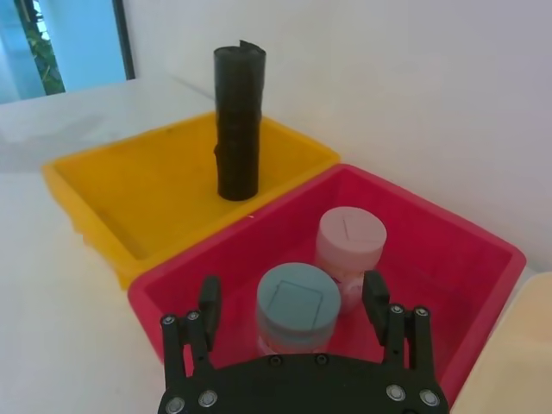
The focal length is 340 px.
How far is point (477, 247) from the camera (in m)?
0.273
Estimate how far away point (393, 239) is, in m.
0.327
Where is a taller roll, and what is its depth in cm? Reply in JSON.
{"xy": [238, 64], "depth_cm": 28.8}
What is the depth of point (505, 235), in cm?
32.7
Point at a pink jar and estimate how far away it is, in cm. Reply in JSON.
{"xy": [351, 236], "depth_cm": 24.1}
